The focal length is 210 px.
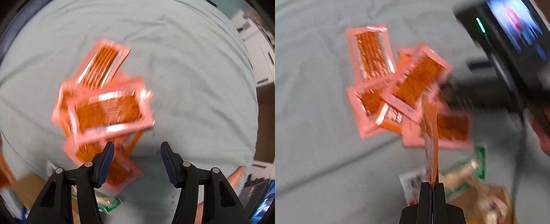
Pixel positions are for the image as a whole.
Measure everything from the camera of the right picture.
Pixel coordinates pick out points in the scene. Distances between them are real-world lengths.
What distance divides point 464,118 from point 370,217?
0.659ft

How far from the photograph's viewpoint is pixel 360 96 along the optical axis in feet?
0.929

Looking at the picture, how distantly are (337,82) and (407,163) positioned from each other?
5.91 inches

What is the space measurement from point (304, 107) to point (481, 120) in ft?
0.890

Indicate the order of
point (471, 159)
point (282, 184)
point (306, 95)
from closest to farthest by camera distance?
point (282, 184)
point (306, 95)
point (471, 159)

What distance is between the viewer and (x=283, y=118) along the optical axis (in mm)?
246

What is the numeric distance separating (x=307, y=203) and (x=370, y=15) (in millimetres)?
299

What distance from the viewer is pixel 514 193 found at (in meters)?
0.314

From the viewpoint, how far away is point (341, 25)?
300 mm

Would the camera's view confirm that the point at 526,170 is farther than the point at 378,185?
Yes

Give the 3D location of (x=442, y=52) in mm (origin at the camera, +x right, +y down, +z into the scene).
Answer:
(48, -102, 338)

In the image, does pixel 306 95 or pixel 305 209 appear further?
pixel 306 95

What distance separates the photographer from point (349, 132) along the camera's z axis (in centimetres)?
26.8

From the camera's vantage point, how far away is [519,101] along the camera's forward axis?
0.190 metres

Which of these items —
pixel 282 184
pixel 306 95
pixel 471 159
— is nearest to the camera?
pixel 282 184

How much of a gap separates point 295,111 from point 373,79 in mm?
121

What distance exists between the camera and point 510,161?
1.072ft

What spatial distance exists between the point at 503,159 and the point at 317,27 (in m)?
0.378

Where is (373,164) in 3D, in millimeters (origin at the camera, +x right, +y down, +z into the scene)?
(-53, 68, 266)

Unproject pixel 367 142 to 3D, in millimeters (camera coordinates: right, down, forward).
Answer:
(-61, 40, 271)

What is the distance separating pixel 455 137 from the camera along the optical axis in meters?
0.304

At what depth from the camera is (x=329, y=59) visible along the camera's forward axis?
0.283 meters

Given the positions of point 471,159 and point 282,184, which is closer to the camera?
point 282,184
